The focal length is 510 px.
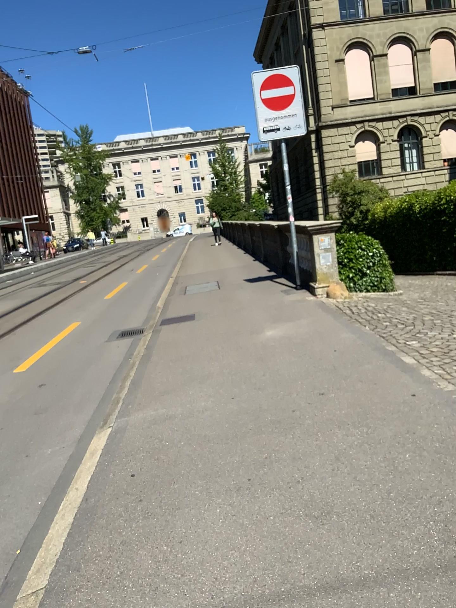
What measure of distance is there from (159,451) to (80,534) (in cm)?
81

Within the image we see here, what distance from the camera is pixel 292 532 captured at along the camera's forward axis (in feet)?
7.33

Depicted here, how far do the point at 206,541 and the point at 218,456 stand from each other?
804 millimetres

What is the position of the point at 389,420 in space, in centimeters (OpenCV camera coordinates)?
(99, 73, 313)

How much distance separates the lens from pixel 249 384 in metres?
4.15

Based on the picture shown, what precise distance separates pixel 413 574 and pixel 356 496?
55cm

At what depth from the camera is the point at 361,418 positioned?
3.23 metres

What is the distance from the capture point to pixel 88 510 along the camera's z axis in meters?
2.70

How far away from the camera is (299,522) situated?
2.29m

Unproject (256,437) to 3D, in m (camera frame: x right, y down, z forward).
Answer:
(0.18, 0.85, 3.23)

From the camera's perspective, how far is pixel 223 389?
4117 millimetres

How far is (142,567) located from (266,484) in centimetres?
76

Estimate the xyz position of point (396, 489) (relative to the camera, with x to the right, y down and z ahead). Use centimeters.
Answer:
(80, 89, 243)

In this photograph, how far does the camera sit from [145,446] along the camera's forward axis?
332cm

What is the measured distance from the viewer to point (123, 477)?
297cm

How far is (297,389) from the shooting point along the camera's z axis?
153 inches
